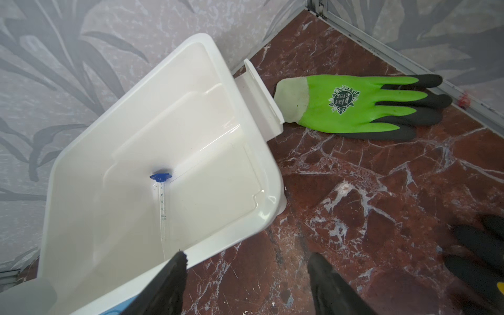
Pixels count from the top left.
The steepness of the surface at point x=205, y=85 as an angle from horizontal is 81 deg.
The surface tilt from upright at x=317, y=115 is 84 deg.
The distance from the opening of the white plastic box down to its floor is 16.9 cm.
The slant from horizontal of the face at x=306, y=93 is 20 deg.
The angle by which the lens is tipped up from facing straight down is 28 deg.
